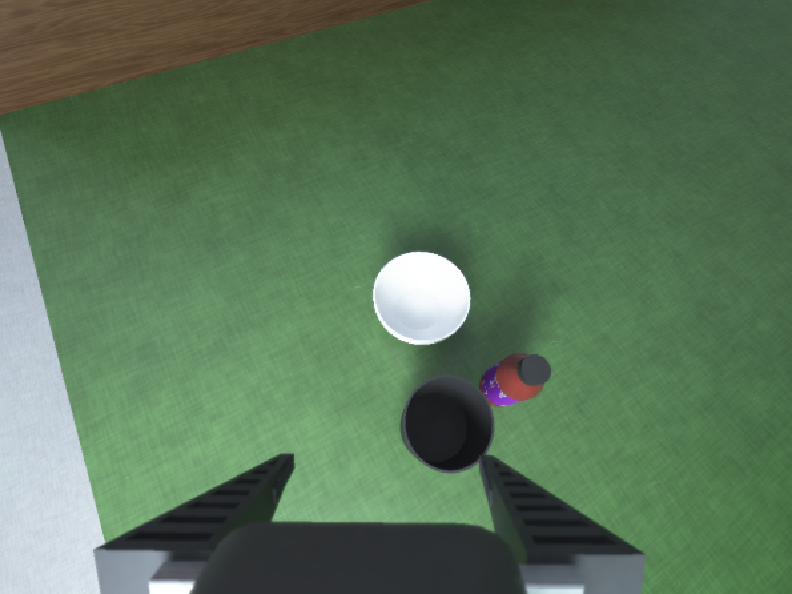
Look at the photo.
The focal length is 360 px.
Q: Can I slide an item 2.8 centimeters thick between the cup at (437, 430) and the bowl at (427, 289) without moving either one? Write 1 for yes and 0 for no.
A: 1
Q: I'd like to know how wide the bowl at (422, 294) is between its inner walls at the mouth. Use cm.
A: 11.8
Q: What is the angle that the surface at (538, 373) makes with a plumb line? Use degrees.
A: 90
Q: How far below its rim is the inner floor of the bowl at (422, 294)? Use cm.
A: 5.0
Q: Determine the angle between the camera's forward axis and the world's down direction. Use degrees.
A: 22
